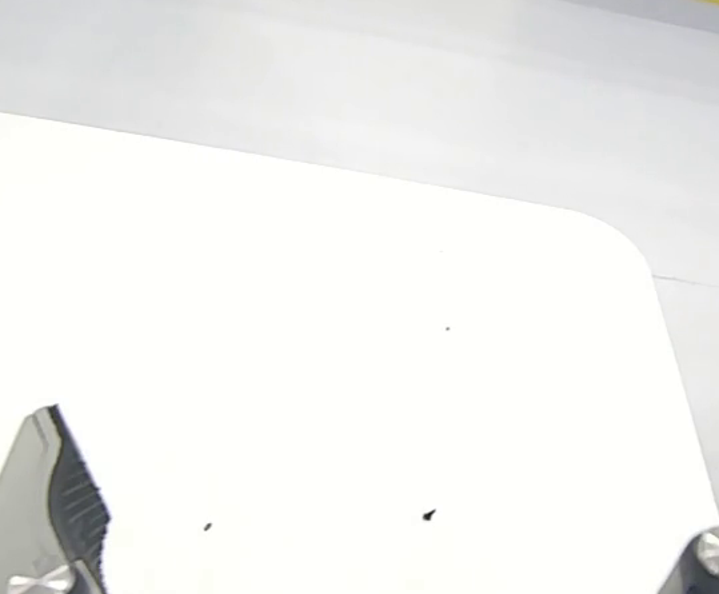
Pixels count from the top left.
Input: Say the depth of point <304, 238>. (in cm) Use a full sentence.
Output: From the lens, point <304, 238> is about 38.4 cm away.
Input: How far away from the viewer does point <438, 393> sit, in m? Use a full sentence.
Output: Seen from the camera, point <438, 393> lies at a depth of 0.314 m.
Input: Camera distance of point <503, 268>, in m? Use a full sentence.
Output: Along the camera's viewing axis, point <503, 268> is 0.383 m out.
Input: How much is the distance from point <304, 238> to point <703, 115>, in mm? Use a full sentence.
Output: As the crow flies, point <304, 238> to point <703, 115> is 1883 mm.
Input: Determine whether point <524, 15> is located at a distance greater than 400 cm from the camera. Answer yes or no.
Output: no
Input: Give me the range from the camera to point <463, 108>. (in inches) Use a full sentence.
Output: The range from the camera to point <463, 108> is 68.5 in.
